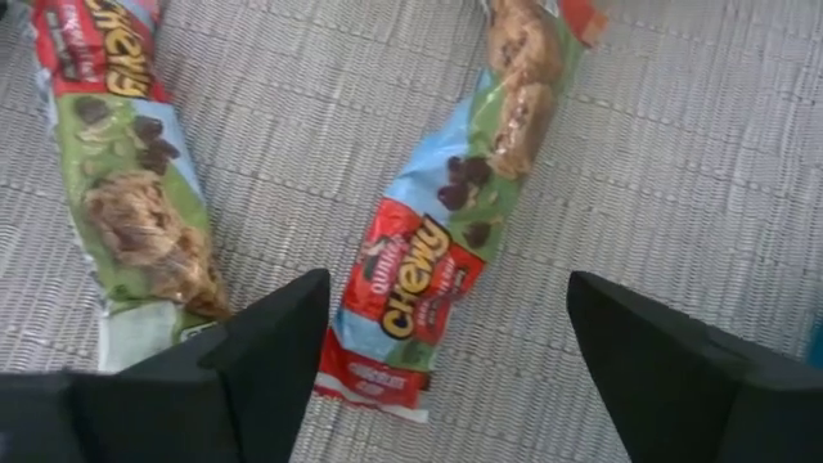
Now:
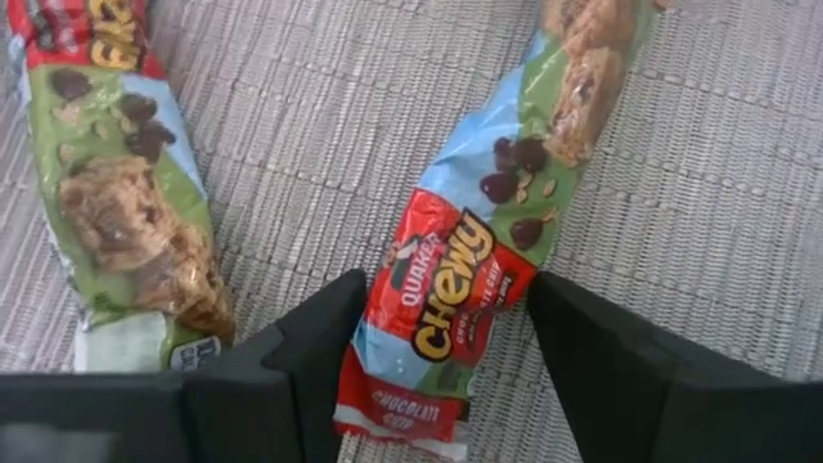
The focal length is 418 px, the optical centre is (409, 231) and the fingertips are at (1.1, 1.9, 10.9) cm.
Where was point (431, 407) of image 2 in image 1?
[398, 377]
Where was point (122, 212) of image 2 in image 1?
[137, 217]
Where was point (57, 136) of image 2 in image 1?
[81, 154]
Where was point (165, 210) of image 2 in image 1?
[172, 215]
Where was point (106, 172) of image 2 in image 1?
[122, 184]
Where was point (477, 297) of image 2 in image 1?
[435, 287]
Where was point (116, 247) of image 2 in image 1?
[132, 247]
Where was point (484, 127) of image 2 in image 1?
[439, 147]
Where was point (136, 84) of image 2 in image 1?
[146, 108]
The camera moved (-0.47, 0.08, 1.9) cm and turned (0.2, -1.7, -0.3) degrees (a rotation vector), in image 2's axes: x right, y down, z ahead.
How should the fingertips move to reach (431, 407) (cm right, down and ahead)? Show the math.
Same point in image 1: (398, 377)
Lens distortion: small
With the camera's turn undone = (398, 377) rotated by (-0.2, 1.7, 0.3) degrees = (410, 379)
Disparity in y = 379 - 407 = -28 px
Pixels from centre = 379 - 231 = 148 px
Depth = (focal length * move down - pixels from centre * move ahead) / disparity = (418 * 0.08 - 148 * 1.9) / (-28) = (33.44 - 281.2) / (-28) = -247.76 / (-28) = 8.8 cm
Right of the camera = (x - centre x) * depth / focal length = (431 - 409) * 8.8 / 418 = 0.5 cm
Down from the camera = (y - centre y) * depth / focal length = (407 - 231) * 8.8 / 418 = 3.7 cm
From the fingertips = (right, down, depth) - fingertips = (0.5, 3.7, 8.8) - (1.1, 1.9, 10.9) = (-0.6, 1.8, -2.1) cm
Between the fingers? maybe
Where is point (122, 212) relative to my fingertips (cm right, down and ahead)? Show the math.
Same point in image 1: (137, 217)
Lens distortion: small
With the camera's turn undone = (137, 217) rotated by (-0.2, 1.7, 0.3) degrees = (154, 217)
Disparity in x = 154 - 122 = 32 px
Pixels from centre = 154 - 409 = -255 px
Depth = (focal length * move right - pixels from centre * move ahead) / disparity = (418 * (-0.47) - (-255) * 1.9) / 32 = (-196.46 - (-484.5)) / 32 = 288.04 / 32 = 9.0 cm
Right of the camera = (x - centre x) * depth / focal length = (122 - 409) * 9.0 / 418 = -6.2 cm
Down from the camera = (y - centre y) * depth / focal length = (212 - 231) * 9.0 / 418 = -0.4 cm
From the fingertips = (right, down, depth) - fingertips = (-6.2, -0.4, 9.0) - (1.1, 1.9, 10.9) = (-7.3, -2.3, -1.9) cm
Between the fingers? no
